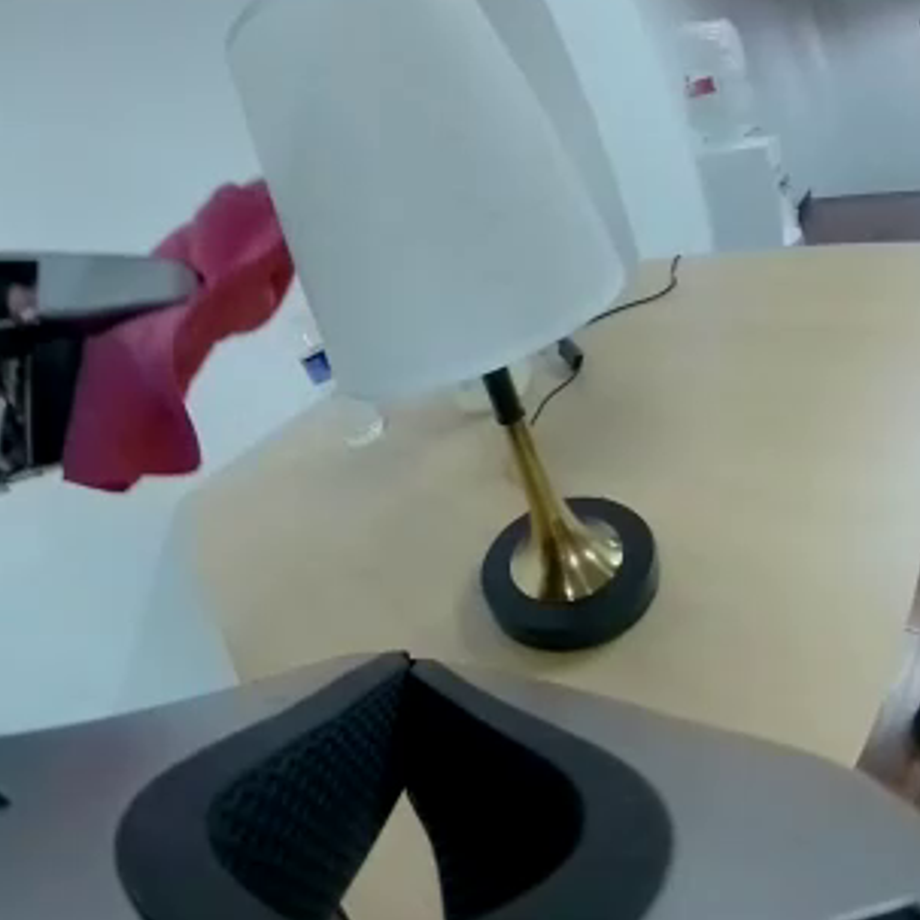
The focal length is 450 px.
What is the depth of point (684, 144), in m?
1.355
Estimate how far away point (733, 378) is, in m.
0.432
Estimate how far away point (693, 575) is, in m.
0.277
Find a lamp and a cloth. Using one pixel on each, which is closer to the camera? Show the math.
Lamp: pixel (444, 232), depth: about 15.9 cm
Cloth: pixel (129, 432), depth: about 18.2 cm
Depths: 15.9 < 18.2
Closer: lamp
